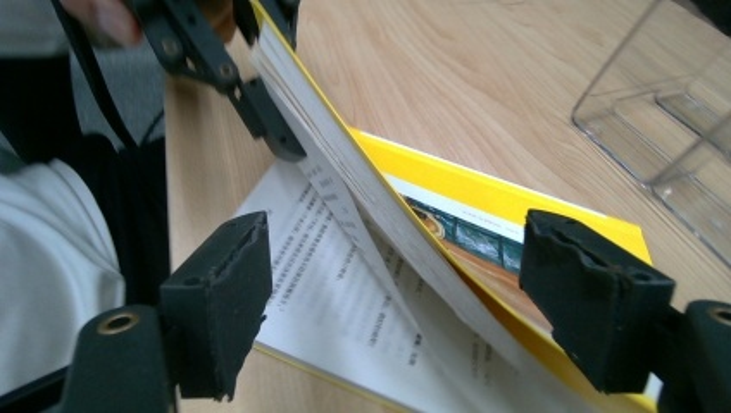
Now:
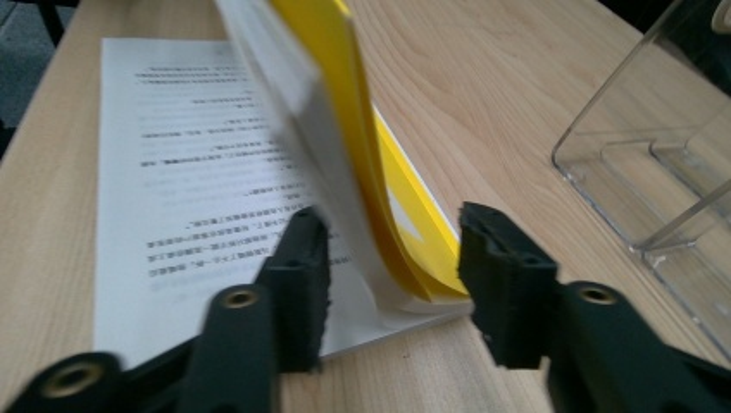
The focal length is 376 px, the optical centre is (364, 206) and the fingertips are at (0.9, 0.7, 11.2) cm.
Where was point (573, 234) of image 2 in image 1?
[595, 180]
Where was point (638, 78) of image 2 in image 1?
[648, 34]
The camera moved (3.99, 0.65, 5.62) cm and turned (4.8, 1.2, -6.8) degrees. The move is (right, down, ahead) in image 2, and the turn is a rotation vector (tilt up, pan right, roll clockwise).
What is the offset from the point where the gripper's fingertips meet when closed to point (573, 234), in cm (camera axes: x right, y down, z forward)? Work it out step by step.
Same point in image 1: (595, 180)
Lens distortion: small, but the shift is too small to rely on once the turn is undone
Depth ≈ 21.0 cm
Right of the camera = (x - centre x) · depth / focal length = (573 - 364) · 21.0 / 376 = 11.7 cm
Down from the camera = (y - centre y) · depth / focal length = (234 - 206) · 21.0 / 376 = 1.6 cm
From the fingertips = (right, down, depth) - fingertips = (11.7, 1.6, 21.0) - (0.9, 0.7, 11.2) = (10.8, 0.9, 9.8) cm
Would closing now pinch that exact spot? no
